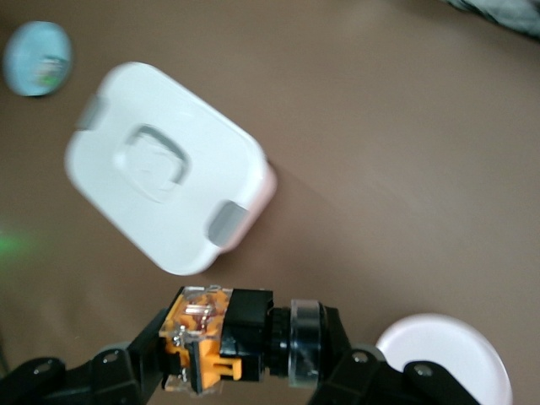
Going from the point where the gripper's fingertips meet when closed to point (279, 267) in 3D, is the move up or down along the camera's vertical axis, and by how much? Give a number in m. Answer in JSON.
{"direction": "down", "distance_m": 0.054}

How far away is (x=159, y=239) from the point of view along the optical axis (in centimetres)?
49.2

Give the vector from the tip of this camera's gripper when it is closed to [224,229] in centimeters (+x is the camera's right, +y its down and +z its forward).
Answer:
(-5.5, -2.5, 29.4)

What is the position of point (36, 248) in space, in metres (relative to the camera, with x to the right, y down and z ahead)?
(-0.573, 0.108, 0.787)

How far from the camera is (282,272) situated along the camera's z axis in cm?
58.6

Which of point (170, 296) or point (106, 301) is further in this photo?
point (106, 301)

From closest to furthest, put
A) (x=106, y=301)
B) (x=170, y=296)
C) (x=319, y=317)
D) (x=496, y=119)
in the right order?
(x=319, y=317) < (x=496, y=119) < (x=170, y=296) < (x=106, y=301)

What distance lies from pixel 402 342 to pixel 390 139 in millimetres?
329

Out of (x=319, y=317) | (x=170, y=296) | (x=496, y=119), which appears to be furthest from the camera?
(x=170, y=296)

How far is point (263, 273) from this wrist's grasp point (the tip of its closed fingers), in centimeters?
43.9

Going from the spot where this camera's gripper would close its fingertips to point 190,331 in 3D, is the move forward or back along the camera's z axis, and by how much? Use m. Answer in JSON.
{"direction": "back", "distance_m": 0.040}

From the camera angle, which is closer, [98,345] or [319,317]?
[319,317]

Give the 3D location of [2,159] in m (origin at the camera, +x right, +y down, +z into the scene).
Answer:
(-0.706, -0.115, 0.845)

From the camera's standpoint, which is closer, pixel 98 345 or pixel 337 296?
pixel 337 296

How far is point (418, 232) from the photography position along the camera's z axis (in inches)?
20.42

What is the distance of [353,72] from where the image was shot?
22.31 inches

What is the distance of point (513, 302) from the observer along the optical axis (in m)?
0.47

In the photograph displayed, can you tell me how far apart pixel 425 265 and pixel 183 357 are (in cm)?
47.8

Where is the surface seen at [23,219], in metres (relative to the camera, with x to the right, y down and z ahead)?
(-0.622, 0.039, 0.807)

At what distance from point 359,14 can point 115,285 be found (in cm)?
72.2

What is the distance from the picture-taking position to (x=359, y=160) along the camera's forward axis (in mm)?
554

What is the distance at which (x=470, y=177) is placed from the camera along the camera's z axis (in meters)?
0.50

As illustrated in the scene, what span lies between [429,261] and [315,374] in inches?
17.84

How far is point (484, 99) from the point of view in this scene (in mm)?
500

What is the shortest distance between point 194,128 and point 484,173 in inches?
17.49

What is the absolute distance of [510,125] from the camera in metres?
0.49

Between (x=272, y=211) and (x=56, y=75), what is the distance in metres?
0.64
